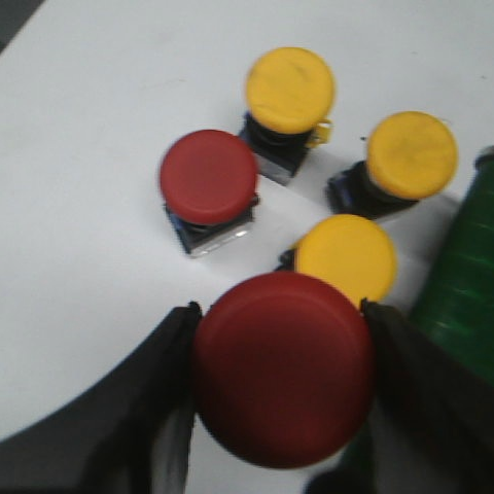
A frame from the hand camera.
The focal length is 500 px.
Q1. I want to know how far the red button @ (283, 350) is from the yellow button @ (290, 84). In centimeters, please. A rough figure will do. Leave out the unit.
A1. 13

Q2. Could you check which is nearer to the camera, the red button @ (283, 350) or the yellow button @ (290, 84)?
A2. red button

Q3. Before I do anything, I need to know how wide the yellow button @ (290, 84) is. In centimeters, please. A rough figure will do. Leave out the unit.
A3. 4

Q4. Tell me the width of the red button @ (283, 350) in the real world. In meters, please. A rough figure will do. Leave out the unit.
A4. 0.04

